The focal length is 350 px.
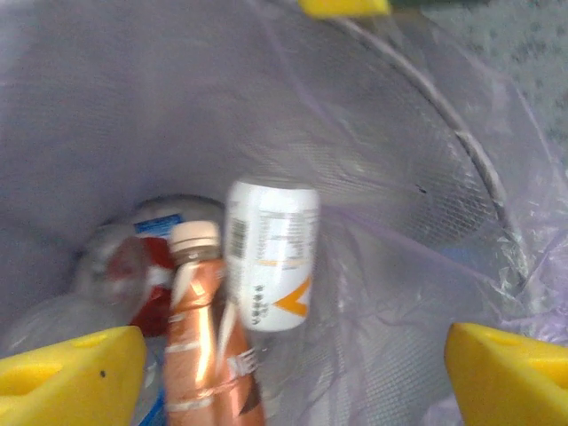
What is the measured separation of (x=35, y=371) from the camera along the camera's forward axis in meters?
0.071

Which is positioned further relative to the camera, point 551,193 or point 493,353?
point 551,193

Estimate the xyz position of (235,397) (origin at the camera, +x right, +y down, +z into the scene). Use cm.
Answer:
(-3.0, 10.4, 19.6)

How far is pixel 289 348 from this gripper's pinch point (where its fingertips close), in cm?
21.9

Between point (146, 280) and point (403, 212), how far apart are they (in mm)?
175

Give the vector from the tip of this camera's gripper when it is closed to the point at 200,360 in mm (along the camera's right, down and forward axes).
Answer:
(-52, 50, 107)

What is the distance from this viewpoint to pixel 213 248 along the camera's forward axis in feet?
0.758

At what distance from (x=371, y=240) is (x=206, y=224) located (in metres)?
0.114

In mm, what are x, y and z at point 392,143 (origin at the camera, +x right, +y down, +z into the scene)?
(58, -39, 195)

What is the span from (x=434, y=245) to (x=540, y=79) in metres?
0.539

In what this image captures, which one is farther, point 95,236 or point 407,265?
point 95,236

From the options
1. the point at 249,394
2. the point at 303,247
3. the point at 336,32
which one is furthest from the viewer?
the point at 303,247

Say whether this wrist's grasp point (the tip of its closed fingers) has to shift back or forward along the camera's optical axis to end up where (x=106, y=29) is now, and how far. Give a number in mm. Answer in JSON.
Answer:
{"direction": "forward", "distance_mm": 26}

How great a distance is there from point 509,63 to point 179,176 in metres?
0.569

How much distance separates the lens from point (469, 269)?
183mm

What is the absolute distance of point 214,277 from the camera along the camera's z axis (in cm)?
22.2

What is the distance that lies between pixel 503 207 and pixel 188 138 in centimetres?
19.1

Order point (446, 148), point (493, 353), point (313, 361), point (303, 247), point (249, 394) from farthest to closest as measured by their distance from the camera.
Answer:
point (313, 361)
point (303, 247)
point (249, 394)
point (446, 148)
point (493, 353)

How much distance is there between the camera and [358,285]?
0.260 metres

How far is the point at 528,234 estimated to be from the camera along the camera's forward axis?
0.539 ft

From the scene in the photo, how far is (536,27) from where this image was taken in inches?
19.92

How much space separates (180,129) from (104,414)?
0.173 metres

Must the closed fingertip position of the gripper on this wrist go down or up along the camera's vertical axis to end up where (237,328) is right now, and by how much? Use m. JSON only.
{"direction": "down", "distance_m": 0.037}

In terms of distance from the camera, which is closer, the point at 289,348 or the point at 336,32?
the point at 336,32

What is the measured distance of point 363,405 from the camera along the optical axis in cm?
22.8

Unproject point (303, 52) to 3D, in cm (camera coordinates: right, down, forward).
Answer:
(0.7, -7.5, 16.2)

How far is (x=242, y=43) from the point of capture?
0.157 metres
